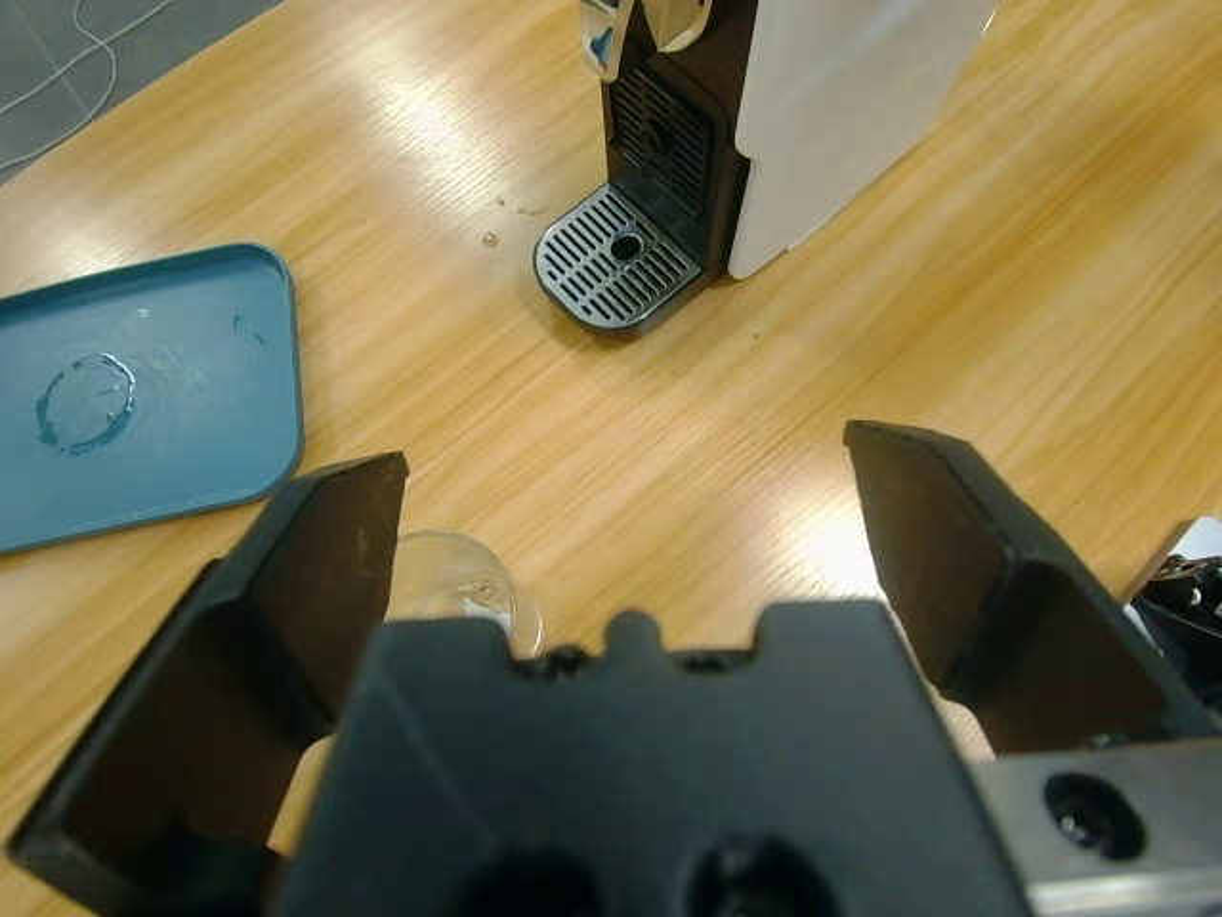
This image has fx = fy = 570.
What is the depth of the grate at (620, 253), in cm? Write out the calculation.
Physical span ≈ 7.5 cm
Edges: (567, 311), (650, 221)
Apparent span = sqrt((650 - 567)^2 + (311 - 221)^2) = 122 px
Distance from the camera = focal length * physical span / apparent span = 570 * 7.5 / 122 = 35.0 cm
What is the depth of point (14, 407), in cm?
33.9
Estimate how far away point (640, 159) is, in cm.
30.1
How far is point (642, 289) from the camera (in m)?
0.33
